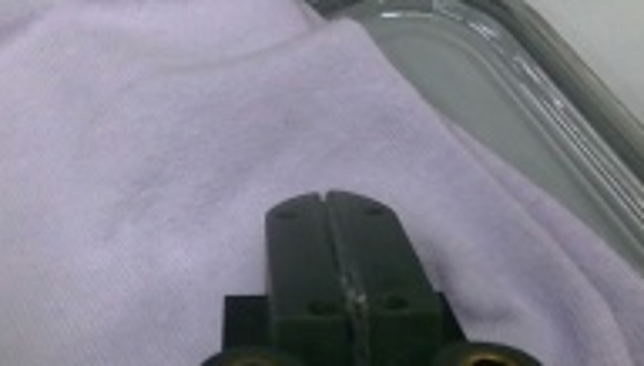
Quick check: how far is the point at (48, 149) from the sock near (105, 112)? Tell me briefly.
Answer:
Roughly 0.012 meters.
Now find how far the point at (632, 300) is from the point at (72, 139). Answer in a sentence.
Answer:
I'd say 0.091 meters.
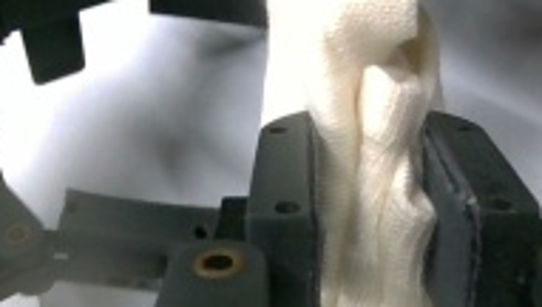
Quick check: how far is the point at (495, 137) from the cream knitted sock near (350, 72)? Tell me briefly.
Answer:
Roughly 0.056 meters.
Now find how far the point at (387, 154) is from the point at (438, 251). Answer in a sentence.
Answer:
I'd say 0.015 meters.
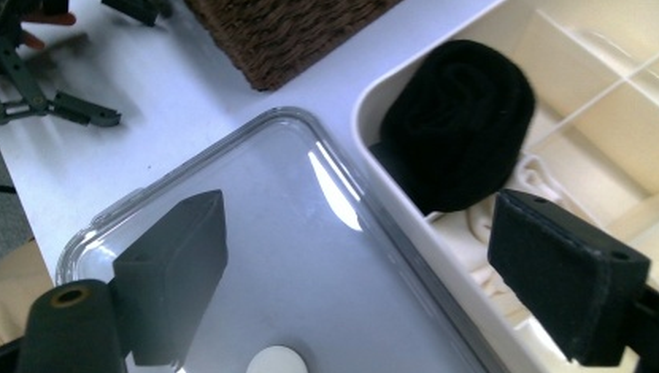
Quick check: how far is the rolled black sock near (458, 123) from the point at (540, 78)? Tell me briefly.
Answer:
Roughly 0.105 meters.
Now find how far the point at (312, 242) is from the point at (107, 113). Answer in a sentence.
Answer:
I'd say 0.177 meters.
